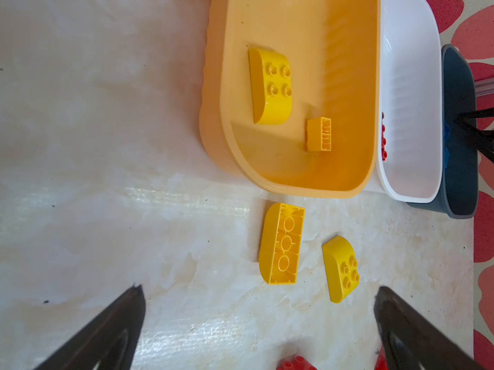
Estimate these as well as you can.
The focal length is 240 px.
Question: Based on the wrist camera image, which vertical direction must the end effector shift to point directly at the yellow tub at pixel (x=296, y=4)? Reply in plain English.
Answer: In the gripper's camera frame, the direction toward the yellow tub is up.

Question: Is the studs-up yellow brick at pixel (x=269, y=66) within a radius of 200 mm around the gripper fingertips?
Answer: Yes.

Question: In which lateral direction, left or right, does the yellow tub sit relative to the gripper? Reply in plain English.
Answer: Relative to my fingers, the yellow tub is on my right.

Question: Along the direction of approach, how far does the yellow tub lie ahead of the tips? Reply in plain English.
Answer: Ignoring sideways offset, the yellow tub is ahead of the fingertips along the gripper's axis by 240 mm.

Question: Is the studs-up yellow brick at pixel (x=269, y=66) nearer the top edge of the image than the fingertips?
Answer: Yes.

